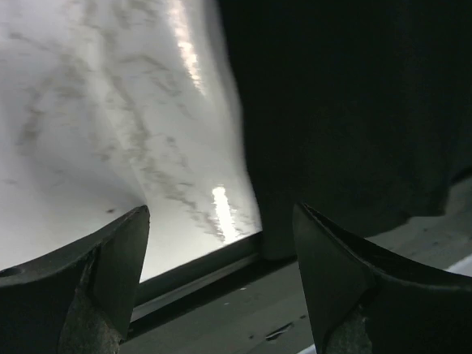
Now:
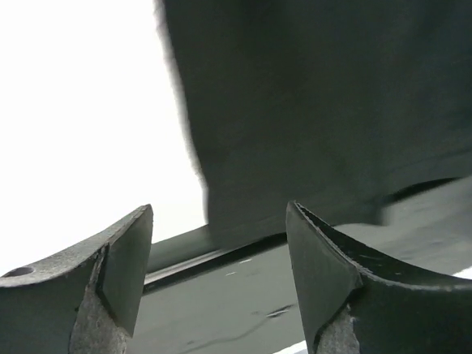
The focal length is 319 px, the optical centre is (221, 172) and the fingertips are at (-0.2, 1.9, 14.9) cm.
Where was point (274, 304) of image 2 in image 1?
[272, 326]
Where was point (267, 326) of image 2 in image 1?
[263, 348]
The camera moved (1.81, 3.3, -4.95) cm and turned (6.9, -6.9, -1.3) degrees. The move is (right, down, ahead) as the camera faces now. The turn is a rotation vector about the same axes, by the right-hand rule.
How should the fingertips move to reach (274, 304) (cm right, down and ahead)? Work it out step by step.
Same point in image 1: (272, 326)
Lens distortion: small
Corrected for the turn = (272, 326) rotated by (-6.9, 6.9, 1.3) degrees = (313, 384)
Shift in y = 384 - 304 = 80 px
Pixels from centre = 384 - 172 = 212 px
Depth = (focal length * move down - pixels from centre * move ahead) / shift = (319 * 3.3 - 212 * (-4.95)) / 80 = (1052.7 - (-1049.4)) / 80 = 2102.1 / 80 = 26.3 cm
Right of the camera = (x - centre x) * depth / focal length = (274 - 221) * 26.3 / 319 = 4.4 cm
Down from the camera = (y - centre y) * depth / focal length = (304 - 172) * 26.3 / 319 = 10.9 cm
Offset = (right, down, depth) - fingertips = (4.4, 10.9, 26.3) - (-0.2, 1.9, 14.9) = (4.6, 9.0, 11.4) cm
Is that point where the fingertips would close? no
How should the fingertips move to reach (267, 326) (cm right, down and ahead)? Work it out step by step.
Same point in image 1: (263, 348)
Lens distortion: small
Corrected for the turn = (263, 348) rotated by (-6.9, 6.9, 1.3) degrees = (303, 409)
Shift in y = 409 - 326 = 83 px
Pixels from centre = 409 - 172 = 237 px
Depth = (focal length * move down - pixels from centre * move ahead) / shift = (319 * 3.3 - 237 * (-4.95)) / 83 = (1052.7 - (-1173.15)) / 83 = 2225.85 / 83 = 26.8 cm
Right of the camera = (x - centre x) * depth / focal length = (267 - 221) * 26.8 / 319 = 3.9 cm
Down from the camera = (y - centre y) * depth / focal length = (326 - 172) * 26.8 / 319 = 12.9 cm
Offset = (right, down, depth) - fingertips = (3.9, 12.9, 26.8) - (-0.2, 1.9, 14.9) = (4.1, 11.0, 11.9) cm
Is that point where the fingertips would close? no
